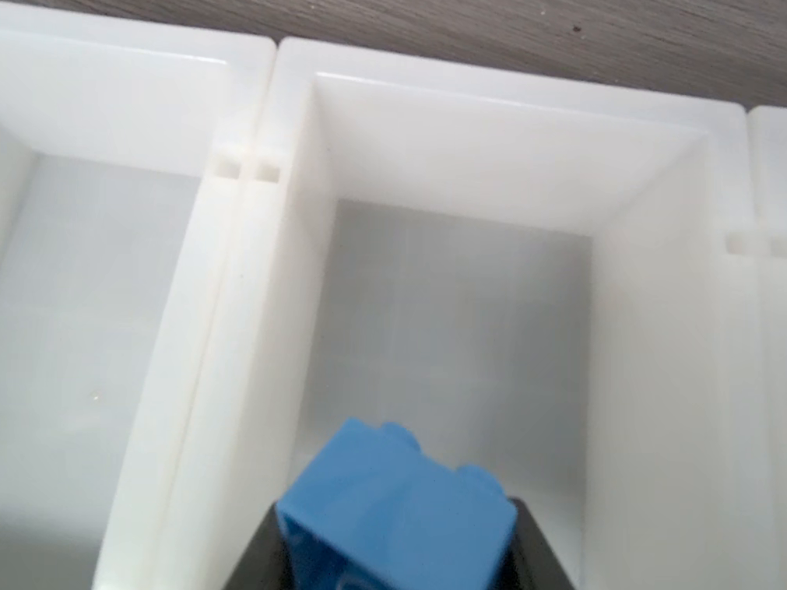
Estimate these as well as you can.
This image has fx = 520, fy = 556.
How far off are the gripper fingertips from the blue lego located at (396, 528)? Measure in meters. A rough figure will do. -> 0.02 m
